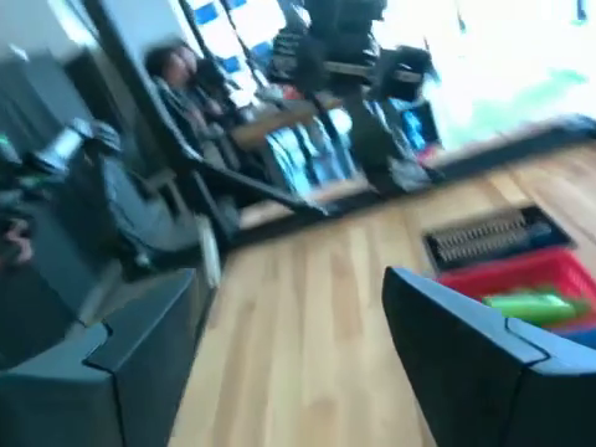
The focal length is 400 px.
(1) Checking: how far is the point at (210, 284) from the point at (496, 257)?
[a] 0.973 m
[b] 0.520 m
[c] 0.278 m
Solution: b
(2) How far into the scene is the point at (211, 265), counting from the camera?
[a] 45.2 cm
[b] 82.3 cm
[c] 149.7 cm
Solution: b
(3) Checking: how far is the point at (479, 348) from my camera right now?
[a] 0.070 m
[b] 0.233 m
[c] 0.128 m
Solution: a
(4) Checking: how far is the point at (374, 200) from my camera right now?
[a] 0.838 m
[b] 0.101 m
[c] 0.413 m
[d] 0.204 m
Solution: a
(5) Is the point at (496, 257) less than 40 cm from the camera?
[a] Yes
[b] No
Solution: b
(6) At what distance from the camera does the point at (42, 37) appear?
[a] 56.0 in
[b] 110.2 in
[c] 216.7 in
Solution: b
